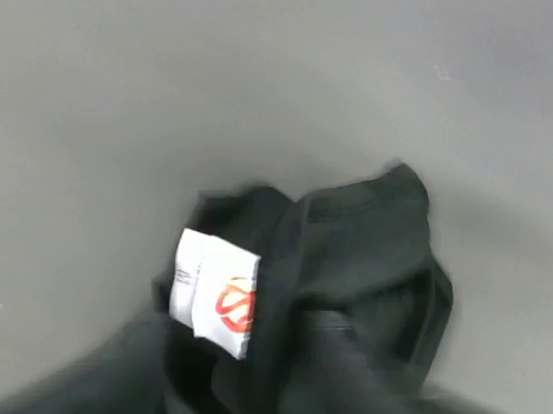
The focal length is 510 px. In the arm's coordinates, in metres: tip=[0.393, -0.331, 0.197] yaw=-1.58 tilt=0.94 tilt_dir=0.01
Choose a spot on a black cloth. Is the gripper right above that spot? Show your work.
Black cloth: pixel (355, 272)
Spot straight below the gripper: (245, 309)
Offset right in the picture: about 0.058 m
Offset up in the picture: about 0.021 m
Picture right, in the arm's axes = (cos(yaw), sin(yaw)) = (cos(-1.58), sin(-1.58)) = (-0.009, -1.000)
Picture up, in the arm's axes = (-sin(yaw), cos(yaw)) = (1.000, -0.009)
Move = offset right * picture right + offset up * picture up = 0.058 * (-0.009, -1.000) + 0.021 * (1.000, -0.009) = (0.020, -0.058) m
New position = tip + move = (0.393, -0.331) + (0.020, -0.058) = (0.413, -0.389) m
Distance to move = sqrt(0.020^2 + (-0.058)^2) = 0.061 m
Lined up (within 0.02 m)? 0.061 >= 0.02, so no
